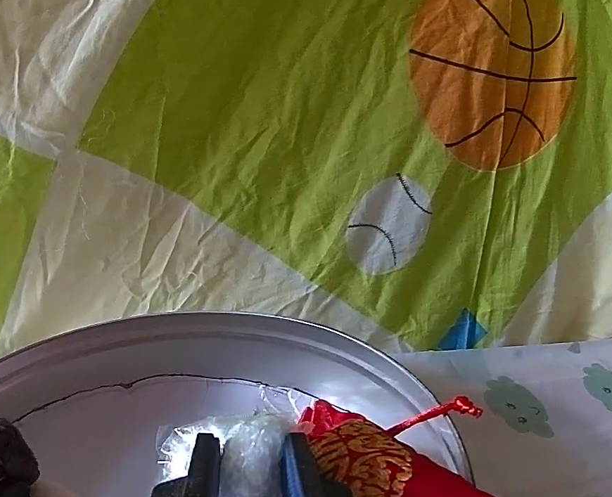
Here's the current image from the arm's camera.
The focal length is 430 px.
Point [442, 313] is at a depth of 13in.
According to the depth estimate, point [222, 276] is 12in from the camera.
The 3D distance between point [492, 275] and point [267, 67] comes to 9in.
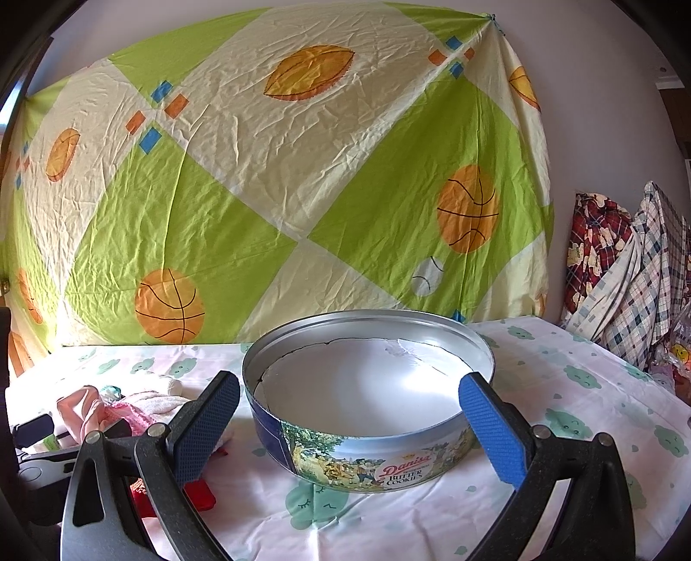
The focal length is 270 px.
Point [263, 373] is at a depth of 12in.
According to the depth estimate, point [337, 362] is 14in from the camera.
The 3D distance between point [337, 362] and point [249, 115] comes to 16in.
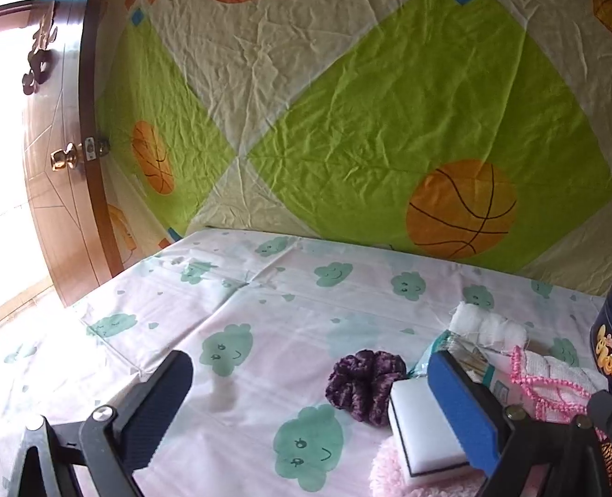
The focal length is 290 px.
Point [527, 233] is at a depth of 12in.
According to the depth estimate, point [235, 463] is 5in from the camera.
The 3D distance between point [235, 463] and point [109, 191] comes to 29in.
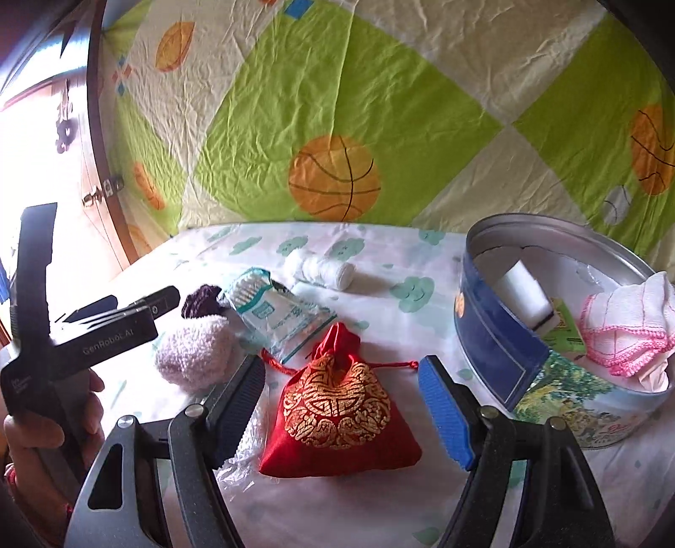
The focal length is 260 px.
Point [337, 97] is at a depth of 11in.
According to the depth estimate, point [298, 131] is 13in from the camera.
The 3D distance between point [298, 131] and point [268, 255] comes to 8in.
